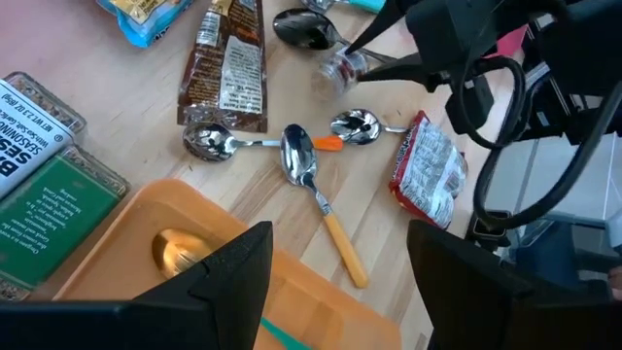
Question: If you faced the camera, which of your ears, left or right, would be nearer to the orange board located at [126, 262]?
Answer: Right

Question: Which way should the camera pan to push the orange board located at [126, 262] further from the centre of the view, left or right?
Answer: Right

